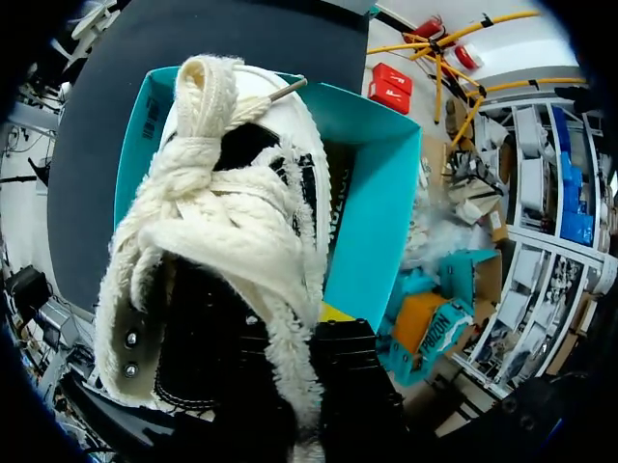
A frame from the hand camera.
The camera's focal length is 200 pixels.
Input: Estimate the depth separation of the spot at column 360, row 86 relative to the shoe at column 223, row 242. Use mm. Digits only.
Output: 254
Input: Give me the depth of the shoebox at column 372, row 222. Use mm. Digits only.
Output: 246
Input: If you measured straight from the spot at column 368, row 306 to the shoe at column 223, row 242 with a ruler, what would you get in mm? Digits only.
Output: 218
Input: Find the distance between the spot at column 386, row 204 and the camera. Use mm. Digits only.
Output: 227
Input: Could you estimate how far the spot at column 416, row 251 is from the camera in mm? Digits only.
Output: 1231
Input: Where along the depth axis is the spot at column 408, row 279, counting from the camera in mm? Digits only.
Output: 1210
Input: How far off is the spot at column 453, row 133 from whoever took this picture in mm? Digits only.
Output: 1296
